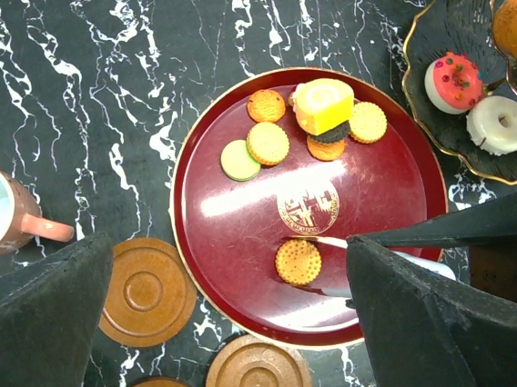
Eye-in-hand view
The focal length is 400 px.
Q1. How far away from the fingertips is the yellow roll cake at pixel x=324, y=104 (m)? Number only.
A1. 0.296

